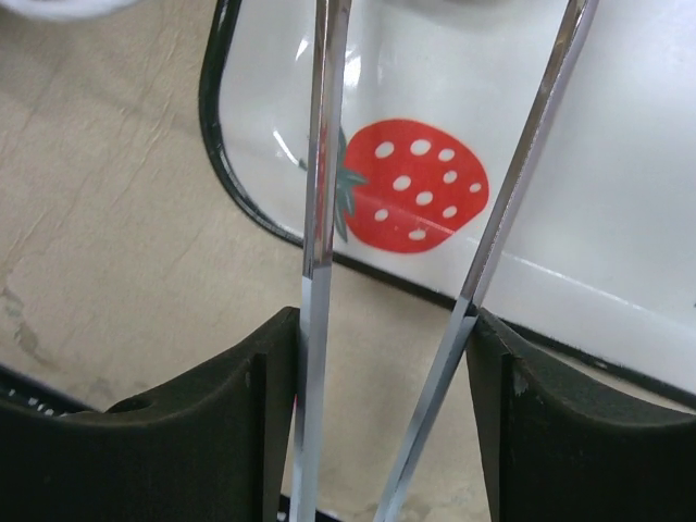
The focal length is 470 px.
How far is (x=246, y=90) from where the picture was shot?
16.7cm

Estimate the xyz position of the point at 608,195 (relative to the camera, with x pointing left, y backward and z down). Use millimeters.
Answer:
(-86, -148, -22)

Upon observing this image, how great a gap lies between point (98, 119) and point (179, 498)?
0.531 feet

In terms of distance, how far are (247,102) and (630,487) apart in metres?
0.158

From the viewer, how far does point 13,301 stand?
218 mm

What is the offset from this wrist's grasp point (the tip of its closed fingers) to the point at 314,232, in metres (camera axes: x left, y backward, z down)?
(0.023, -0.013, -0.028)

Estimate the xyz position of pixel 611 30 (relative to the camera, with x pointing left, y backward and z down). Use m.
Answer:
(-0.080, -0.135, -0.070)

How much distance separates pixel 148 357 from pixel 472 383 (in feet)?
0.473

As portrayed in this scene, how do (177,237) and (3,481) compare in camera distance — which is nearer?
(3,481)

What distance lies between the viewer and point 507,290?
0.534ft

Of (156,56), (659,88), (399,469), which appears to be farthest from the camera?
(399,469)

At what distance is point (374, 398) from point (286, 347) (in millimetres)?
82

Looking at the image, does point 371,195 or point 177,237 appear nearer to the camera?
point 371,195

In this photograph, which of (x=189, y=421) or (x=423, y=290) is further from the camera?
(x=423, y=290)

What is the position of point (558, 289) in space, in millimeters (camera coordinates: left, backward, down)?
(-74, -159, 10)

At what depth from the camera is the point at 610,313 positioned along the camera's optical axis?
15.7 cm

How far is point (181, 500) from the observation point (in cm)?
6.5

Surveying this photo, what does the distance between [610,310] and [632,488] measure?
0.122m

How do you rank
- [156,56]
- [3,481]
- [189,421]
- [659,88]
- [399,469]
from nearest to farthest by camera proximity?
[3,481] → [189,421] → [659,88] → [156,56] → [399,469]

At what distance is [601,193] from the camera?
0.486 ft

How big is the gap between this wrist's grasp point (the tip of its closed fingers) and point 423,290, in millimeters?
27

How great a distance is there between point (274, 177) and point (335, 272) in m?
0.041

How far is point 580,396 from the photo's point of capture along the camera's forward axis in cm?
7.6

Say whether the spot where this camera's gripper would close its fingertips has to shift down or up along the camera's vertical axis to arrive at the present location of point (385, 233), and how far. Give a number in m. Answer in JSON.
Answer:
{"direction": "up", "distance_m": 0.028}

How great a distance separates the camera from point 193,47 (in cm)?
16.7

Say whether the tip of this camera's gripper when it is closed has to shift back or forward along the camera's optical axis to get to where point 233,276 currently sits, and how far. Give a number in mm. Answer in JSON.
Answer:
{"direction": "forward", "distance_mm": 41}

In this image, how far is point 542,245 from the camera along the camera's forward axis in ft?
0.514
